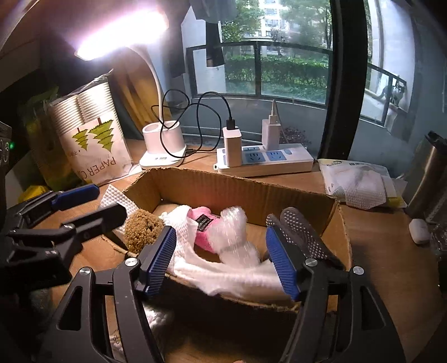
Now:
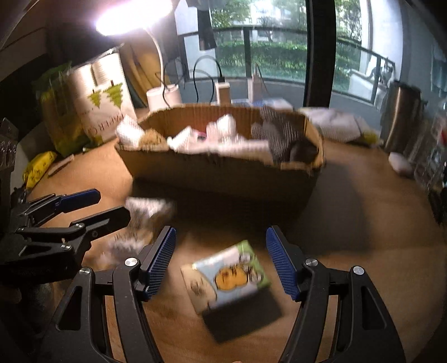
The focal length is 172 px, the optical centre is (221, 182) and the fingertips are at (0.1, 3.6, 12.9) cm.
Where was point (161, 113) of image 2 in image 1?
[155, 172]
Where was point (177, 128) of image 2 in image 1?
[174, 192]
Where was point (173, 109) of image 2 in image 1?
[169, 169]
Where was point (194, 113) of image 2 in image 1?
[194, 179]
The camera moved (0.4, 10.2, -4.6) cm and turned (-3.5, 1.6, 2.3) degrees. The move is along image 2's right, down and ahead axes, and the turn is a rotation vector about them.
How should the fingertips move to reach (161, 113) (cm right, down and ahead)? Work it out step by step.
Match in image 1: (155, 172)
Lens distortion: too large to triangulate
Depth ≈ 28.6 cm
Right of the camera ≈ -10.9 cm
Down from the camera ≈ -12.7 cm
Offset = (right, down, depth) − fingertips = (-10.9, -12.7, 28.6) − (0.1, 3.6, 12.9) = (-11.0, -16.3, 15.7) cm
Between the fingers? no
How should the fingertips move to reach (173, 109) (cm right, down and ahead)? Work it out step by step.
Match in image 1: (169, 169)
Lens distortion: too large to triangulate
Depth ≈ 28.2 cm
Right of the camera ≈ -8.5 cm
Down from the camera ≈ -13.1 cm
Offset = (right, down, depth) − fingertips = (-8.5, -13.1, 28.2) − (0.1, 3.6, 12.9) = (-8.6, -16.7, 15.3) cm
Between the fingers? no
